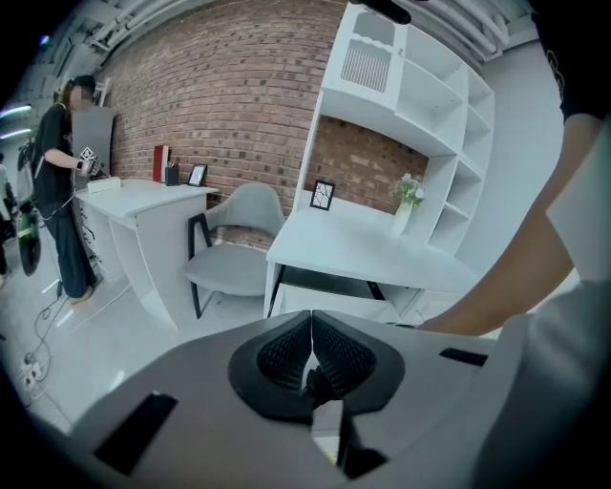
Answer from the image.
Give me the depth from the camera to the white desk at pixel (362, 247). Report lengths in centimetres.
41.4 cm
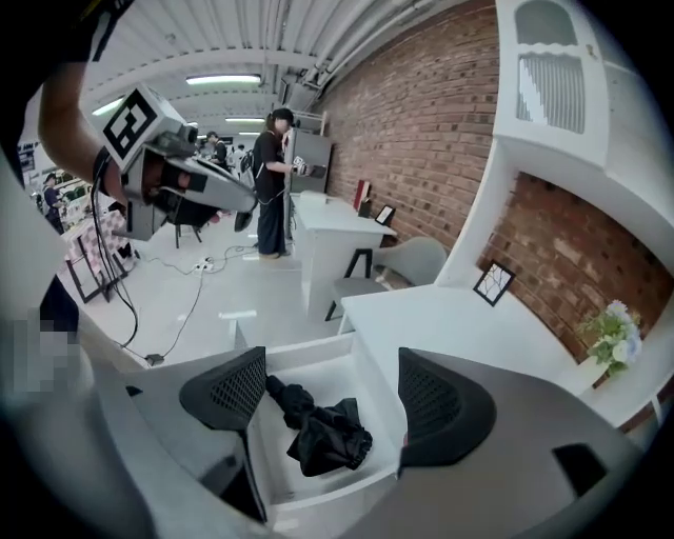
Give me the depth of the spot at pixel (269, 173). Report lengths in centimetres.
122.7 cm
